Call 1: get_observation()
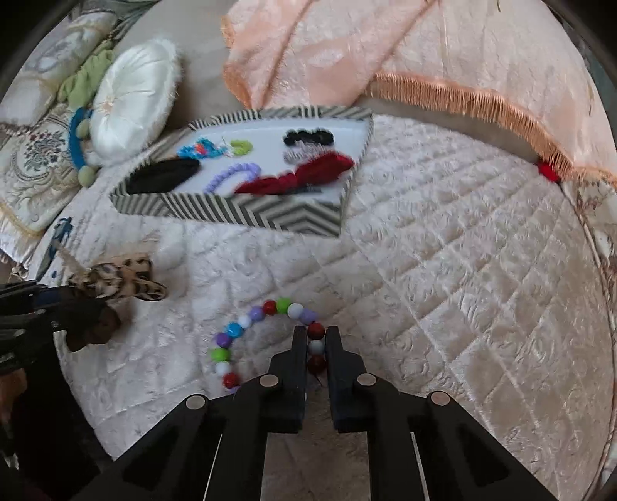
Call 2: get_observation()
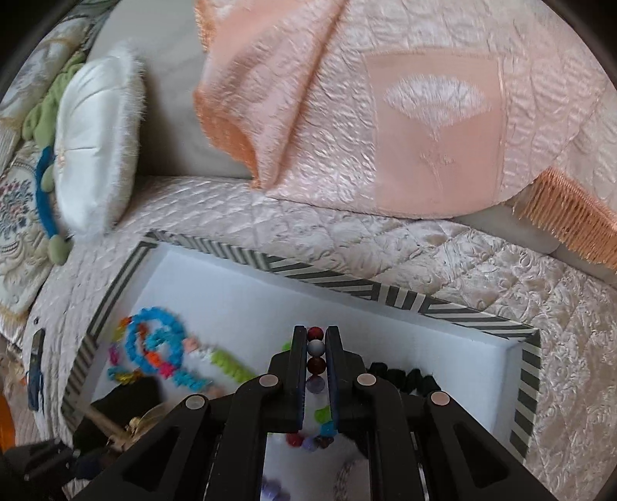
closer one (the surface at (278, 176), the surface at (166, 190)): The surface at (278, 176)
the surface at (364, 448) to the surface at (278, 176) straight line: 24.9 centimetres
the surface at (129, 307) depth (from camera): 18.8 centimetres
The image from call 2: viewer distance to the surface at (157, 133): 29.6 centimetres
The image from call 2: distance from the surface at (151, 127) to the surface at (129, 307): 31.5 centimetres
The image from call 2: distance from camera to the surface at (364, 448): 10.5 centimetres
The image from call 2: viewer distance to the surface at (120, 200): 26.0 centimetres
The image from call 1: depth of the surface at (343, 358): 9.3 centimetres
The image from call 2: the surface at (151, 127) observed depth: 28.3 centimetres
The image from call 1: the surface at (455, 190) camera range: 20.8 centimetres
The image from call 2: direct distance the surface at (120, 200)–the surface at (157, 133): 14.0 centimetres
